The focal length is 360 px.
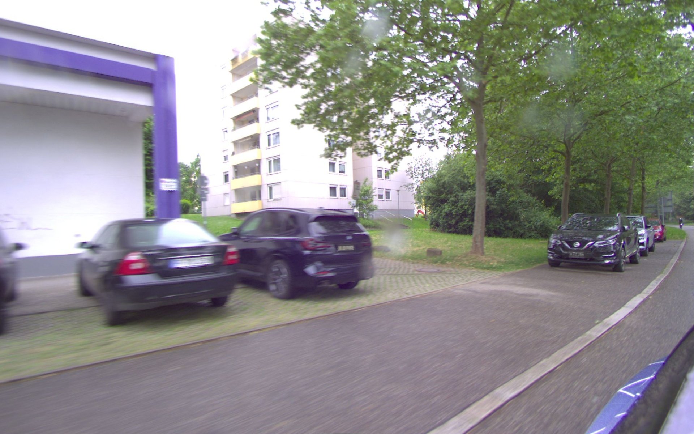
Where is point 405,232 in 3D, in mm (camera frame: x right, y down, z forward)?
(4185, 1268, 23766)

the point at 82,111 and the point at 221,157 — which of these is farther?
the point at 221,157

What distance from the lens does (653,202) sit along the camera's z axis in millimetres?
38396

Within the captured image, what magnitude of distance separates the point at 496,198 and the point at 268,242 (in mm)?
20275

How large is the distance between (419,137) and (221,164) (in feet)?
117

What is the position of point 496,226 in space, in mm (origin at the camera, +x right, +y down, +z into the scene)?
(10089, 831, 23533)

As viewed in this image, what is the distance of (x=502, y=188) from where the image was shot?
2331 cm

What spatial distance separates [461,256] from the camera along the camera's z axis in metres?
11.5

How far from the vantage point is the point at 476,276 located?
348 inches

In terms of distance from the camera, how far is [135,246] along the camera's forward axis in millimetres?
4608

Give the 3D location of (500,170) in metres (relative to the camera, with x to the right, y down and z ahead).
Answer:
(10.37, -2.68, 23.55)

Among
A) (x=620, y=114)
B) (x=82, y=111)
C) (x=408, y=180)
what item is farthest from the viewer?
(x=408, y=180)

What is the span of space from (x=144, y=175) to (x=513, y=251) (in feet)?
43.1

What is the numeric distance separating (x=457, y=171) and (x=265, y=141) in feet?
67.3

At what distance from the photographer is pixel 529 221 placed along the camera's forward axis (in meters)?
24.1

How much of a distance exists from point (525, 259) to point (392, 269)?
4.54 meters

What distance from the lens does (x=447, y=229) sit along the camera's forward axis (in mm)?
26017

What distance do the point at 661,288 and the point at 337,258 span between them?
22.5ft

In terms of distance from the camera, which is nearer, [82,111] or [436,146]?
[82,111]

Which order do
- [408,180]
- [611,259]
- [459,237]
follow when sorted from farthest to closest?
[408,180]
[459,237]
[611,259]

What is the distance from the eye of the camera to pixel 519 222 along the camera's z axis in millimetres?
23462

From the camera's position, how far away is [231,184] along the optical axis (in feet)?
133

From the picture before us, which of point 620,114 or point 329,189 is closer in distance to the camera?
point 620,114
